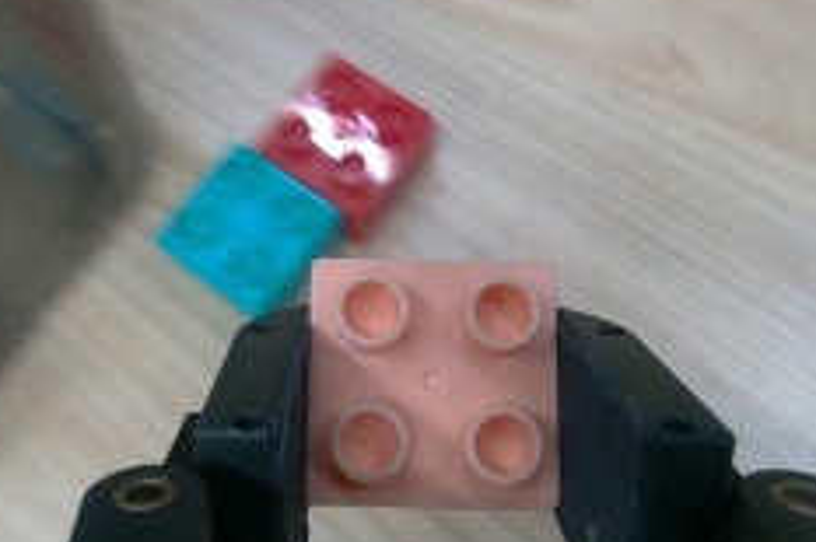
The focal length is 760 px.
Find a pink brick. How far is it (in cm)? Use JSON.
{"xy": [432, 424], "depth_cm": 10.6}
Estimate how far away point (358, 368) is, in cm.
10.8
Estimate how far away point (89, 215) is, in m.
0.200
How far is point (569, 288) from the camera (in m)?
0.184
